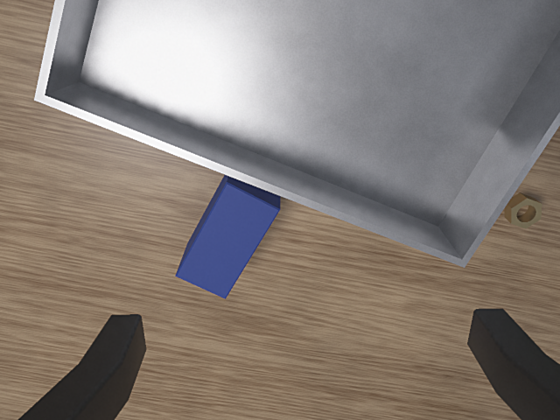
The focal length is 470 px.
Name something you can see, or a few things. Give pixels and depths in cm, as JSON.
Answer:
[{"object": "nut", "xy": [527, 217], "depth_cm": 30.9}, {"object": "box", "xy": [227, 235], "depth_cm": 27.0}]

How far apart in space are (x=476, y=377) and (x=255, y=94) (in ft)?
0.92

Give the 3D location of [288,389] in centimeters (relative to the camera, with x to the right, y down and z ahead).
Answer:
(0.7, 14.5, 37.6)

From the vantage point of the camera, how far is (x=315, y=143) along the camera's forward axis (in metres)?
0.29

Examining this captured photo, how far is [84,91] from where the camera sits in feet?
0.87

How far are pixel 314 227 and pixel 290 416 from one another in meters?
0.18

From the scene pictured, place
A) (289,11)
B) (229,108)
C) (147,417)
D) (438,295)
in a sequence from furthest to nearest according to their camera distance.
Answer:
(147,417), (438,295), (229,108), (289,11)

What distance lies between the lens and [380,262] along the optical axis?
1.079 feet

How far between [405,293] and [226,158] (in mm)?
170

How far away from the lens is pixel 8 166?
29.9 cm

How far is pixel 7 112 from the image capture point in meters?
0.28

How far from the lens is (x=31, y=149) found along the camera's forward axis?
29.5 cm

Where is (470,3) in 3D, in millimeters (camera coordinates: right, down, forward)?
(106, -114, 259)

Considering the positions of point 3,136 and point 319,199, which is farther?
point 3,136

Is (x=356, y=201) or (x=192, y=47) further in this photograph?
(x=356, y=201)

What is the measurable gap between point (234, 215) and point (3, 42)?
167mm

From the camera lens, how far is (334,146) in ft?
0.96

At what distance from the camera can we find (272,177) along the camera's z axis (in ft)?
0.87
